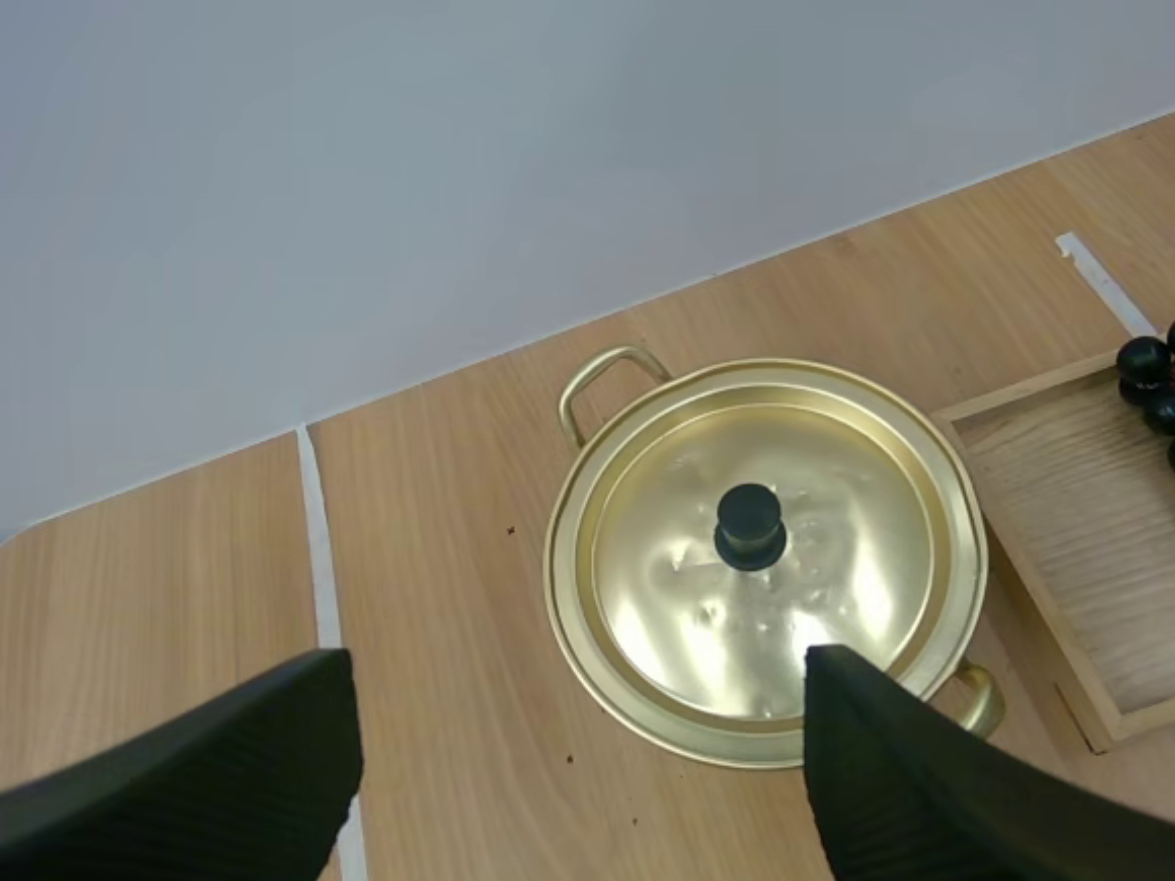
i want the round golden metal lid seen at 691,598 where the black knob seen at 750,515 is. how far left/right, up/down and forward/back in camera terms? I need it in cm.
right 2.0, up 3.2 and back 1.7
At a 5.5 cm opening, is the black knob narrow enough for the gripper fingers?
yes
